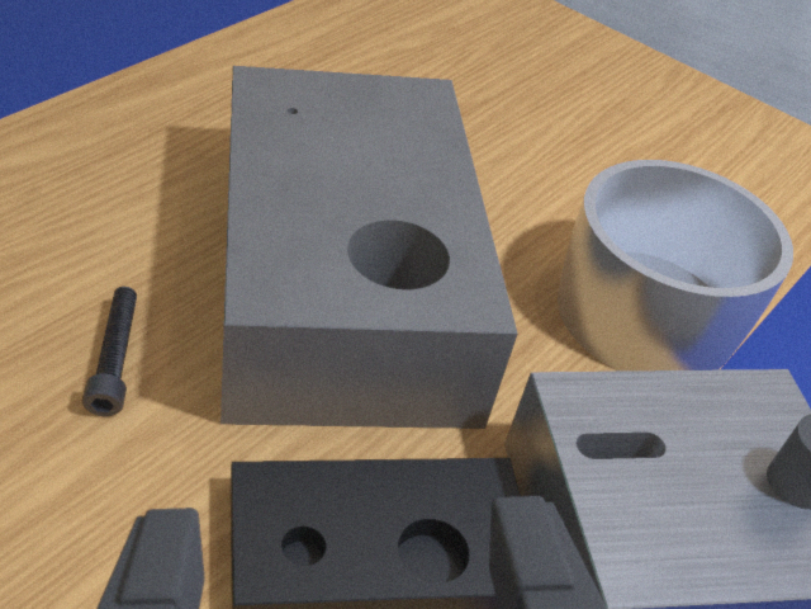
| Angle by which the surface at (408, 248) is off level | 90 deg |
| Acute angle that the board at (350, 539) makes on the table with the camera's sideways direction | 8 deg |
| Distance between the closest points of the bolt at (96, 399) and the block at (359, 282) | 3.6 centimetres |
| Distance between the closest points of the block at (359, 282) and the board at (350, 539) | 2.4 centimetres |
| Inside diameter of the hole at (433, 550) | 2.5 centimetres |
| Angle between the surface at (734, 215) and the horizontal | 89 deg |
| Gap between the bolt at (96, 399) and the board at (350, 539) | 5.1 centimetres |
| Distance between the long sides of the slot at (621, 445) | 1.1 centimetres |
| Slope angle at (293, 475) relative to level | 0 deg |
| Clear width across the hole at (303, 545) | 1.5 centimetres |
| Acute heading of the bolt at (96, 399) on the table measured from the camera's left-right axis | 87 deg |
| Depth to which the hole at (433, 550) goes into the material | 1.1 centimetres |
